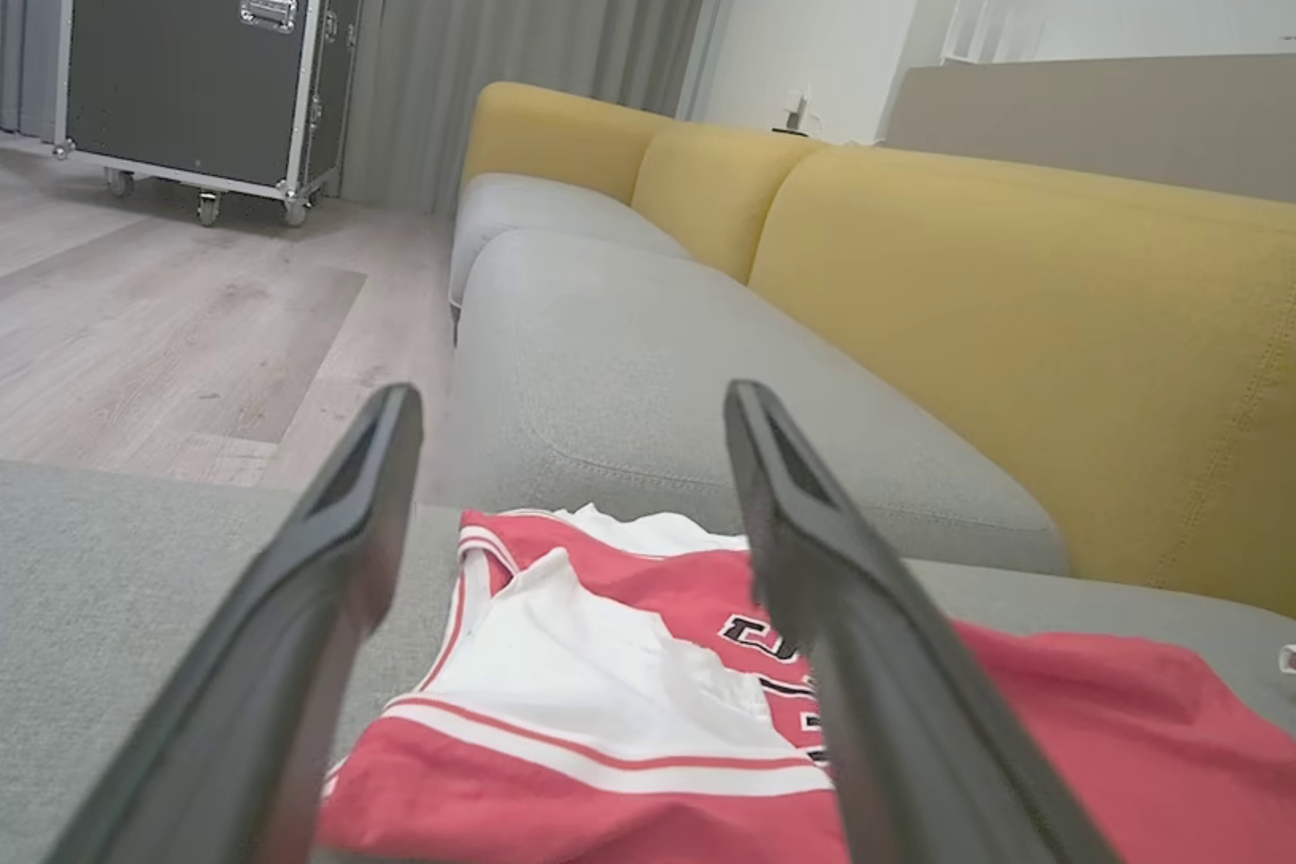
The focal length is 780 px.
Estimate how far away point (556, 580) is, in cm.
34.2
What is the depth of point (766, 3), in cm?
274.5
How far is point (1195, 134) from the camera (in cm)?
108.2
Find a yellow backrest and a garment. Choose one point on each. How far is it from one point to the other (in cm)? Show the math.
Yellow backrest: pixel (1206, 356), depth: about 69.8 cm
Garment: pixel (599, 750), depth: about 25.4 cm
Gap across the image: about 58.8 cm
Depth gap = 69.8 - 25.4 = 44.4 cm
Distance = sqrt(gap across the image^2 + depth gap^2) = sqrt(58.8^2 + 44.4^2) = 73.7 cm
